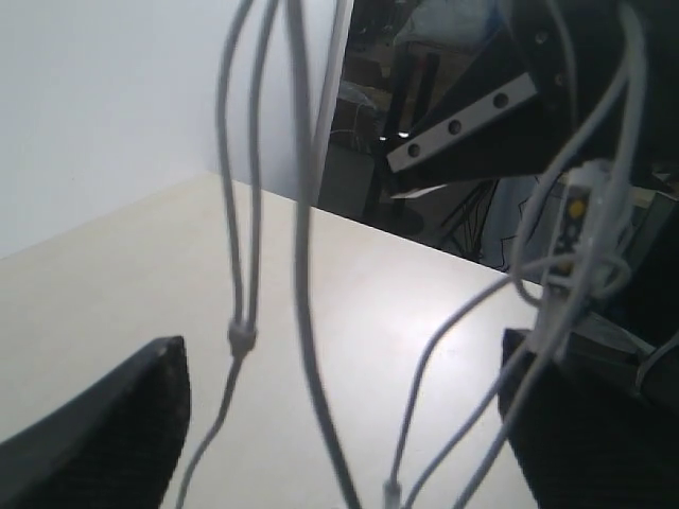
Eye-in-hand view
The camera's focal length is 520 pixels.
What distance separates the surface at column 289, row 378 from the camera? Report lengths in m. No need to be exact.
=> The surface at column 289, row 378 sits about 0.59 m away.
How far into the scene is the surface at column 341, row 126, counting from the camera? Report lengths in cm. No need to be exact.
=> That's 375 cm.
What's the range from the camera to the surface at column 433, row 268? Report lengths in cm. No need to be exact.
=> The surface at column 433, row 268 sits about 88 cm away.
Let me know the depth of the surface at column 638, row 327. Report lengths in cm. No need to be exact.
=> I'd say 159 cm.
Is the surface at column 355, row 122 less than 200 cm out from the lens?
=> No.
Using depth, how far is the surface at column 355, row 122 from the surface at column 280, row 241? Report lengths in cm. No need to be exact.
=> Roughly 291 cm in a straight line.
